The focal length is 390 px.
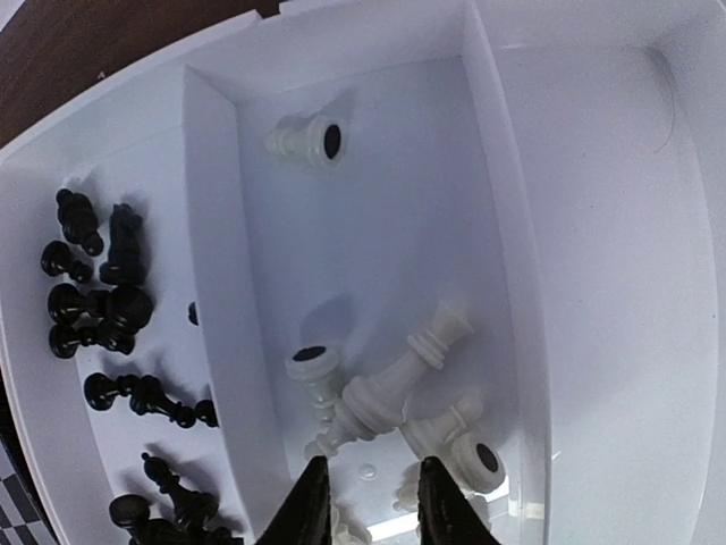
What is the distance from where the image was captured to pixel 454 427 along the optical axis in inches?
4.24

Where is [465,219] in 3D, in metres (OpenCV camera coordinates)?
(0.029, -0.015, 0.111)

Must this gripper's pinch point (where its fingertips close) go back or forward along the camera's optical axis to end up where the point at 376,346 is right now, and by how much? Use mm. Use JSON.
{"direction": "forward", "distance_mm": 23}

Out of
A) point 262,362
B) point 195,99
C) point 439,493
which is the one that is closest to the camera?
point 439,493

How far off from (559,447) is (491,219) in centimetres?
7.7

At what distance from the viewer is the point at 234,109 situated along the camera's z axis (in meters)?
0.120

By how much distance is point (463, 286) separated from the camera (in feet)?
0.363

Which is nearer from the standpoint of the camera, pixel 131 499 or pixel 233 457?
pixel 233 457

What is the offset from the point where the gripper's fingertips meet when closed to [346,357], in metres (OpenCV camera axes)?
(-0.008, -0.028, 0.025)

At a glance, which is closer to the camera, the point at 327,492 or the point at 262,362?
the point at 327,492

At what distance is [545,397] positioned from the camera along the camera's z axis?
0.083 m

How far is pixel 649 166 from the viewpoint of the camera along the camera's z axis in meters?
0.099

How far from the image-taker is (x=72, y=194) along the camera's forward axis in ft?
0.415

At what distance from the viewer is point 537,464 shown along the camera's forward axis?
0.090m

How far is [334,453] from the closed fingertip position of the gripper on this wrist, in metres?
0.025

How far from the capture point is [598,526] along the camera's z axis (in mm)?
102

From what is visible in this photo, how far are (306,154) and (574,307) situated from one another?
0.093 m

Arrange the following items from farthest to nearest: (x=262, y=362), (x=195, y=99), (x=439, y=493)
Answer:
(x=262, y=362), (x=195, y=99), (x=439, y=493)

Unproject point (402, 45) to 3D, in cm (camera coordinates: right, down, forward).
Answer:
(1.0, -6.5, 9.9)

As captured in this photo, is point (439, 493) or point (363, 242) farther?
point (363, 242)

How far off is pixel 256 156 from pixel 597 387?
0.134 m

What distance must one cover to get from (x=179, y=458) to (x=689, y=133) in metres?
0.223

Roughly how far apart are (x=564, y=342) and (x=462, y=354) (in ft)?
0.105

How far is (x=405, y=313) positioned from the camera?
0.374ft

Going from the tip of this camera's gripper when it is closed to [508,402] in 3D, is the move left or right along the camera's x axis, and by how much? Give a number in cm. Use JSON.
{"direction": "right", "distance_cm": 4.1}

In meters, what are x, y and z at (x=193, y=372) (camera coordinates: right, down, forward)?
(-0.063, 0.037, 0.125)

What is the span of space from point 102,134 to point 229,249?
73 mm
